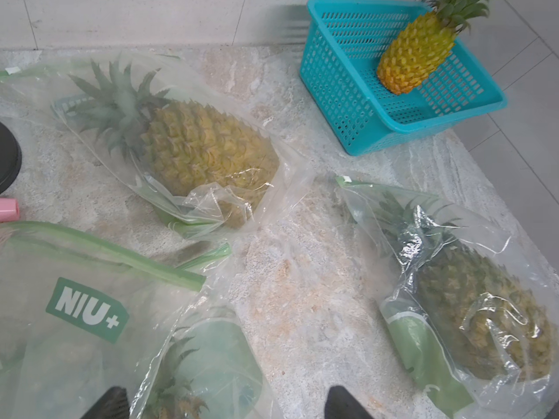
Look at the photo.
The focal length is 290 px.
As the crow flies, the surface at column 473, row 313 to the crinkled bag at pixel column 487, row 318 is 0.013 meters.
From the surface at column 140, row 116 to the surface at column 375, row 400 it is 0.403 meters.
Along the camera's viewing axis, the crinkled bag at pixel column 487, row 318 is 0.348 meters out.
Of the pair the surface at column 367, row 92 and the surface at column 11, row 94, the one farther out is the surface at column 367, row 92.
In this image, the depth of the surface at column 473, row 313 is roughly 0.351 meters.
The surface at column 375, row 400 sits 0.356 meters from the camera.
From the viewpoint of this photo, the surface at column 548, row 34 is 0.631 meters away.
